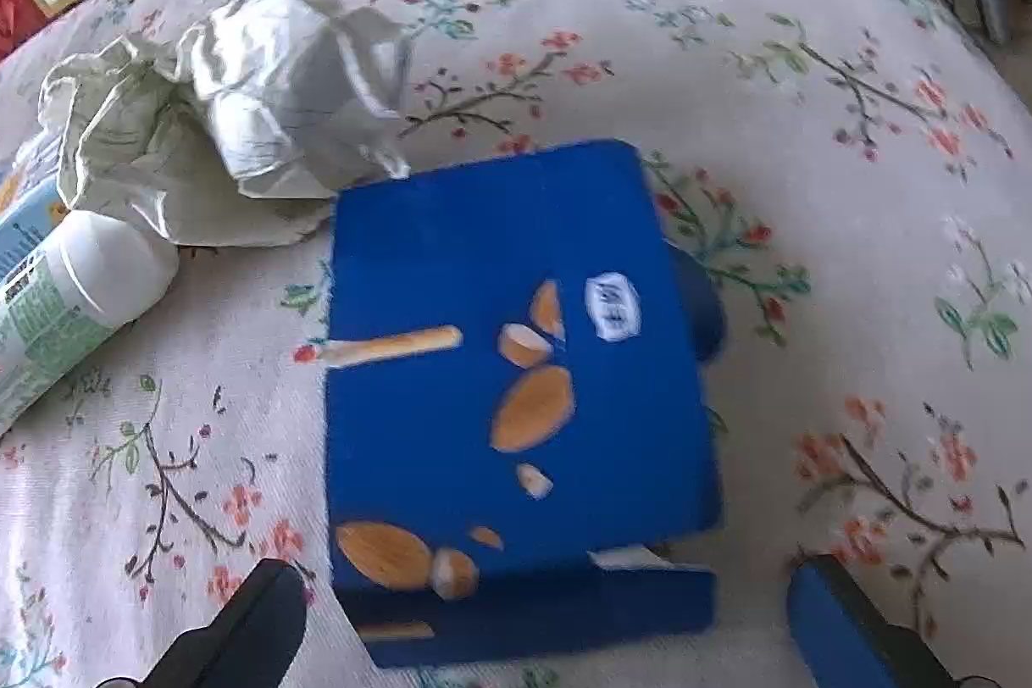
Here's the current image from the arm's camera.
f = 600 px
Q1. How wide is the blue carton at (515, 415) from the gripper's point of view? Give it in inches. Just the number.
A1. 2.7

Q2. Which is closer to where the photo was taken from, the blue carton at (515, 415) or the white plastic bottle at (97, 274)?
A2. blue carton

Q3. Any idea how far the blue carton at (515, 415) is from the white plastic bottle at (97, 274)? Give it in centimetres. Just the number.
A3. 11.8

